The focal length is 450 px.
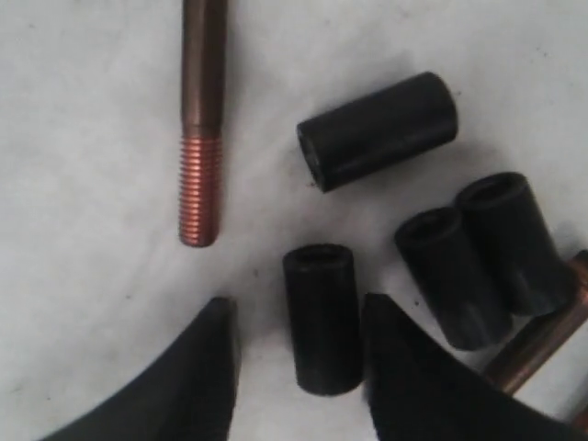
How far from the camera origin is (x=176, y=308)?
0.404ft

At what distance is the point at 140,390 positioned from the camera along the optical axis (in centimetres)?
7.5

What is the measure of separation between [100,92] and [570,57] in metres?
0.123

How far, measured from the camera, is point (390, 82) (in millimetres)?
119

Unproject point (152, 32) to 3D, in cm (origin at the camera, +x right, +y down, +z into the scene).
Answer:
(-3.4, -4.0, 10.8)

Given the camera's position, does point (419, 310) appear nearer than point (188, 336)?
No

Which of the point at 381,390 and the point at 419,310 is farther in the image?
the point at 419,310

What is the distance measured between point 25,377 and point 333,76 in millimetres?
113

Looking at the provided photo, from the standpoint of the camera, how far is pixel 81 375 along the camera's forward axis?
0.404 feet

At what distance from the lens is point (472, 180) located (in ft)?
0.420

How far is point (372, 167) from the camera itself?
0.350 ft

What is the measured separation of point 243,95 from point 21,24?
0.170 feet

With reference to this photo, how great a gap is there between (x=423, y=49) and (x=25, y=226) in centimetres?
11.0

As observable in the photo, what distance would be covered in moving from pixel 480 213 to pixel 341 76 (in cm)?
4.9

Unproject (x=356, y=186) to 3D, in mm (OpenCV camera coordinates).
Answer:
(17, -4, 123)

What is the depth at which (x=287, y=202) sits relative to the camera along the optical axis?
122 millimetres

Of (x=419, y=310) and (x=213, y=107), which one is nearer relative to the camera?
(x=213, y=107)

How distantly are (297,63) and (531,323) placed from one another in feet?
0.316

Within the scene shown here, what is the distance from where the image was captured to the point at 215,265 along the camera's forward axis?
0.401 feet

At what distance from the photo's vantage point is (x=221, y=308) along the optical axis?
0.105 m

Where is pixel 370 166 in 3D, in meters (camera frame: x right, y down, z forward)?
(0.018, -0.008, 0.106)
